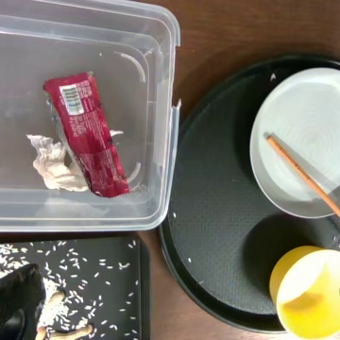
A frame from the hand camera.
With respect to the gripper tips, the lateral displacement of the crumpled white paper ball near (54, 164) is 15cm to the left.
In this image, the red snack wrapper near (86, 133) sits on the gripper's left.
In the gripper's forward direction, the gap from the tips to the red snack wrapper near (86, 133) measures 23cm.
The estimated depth of the crumpled white paper ball near (54, 164) from the camera is 32cm.
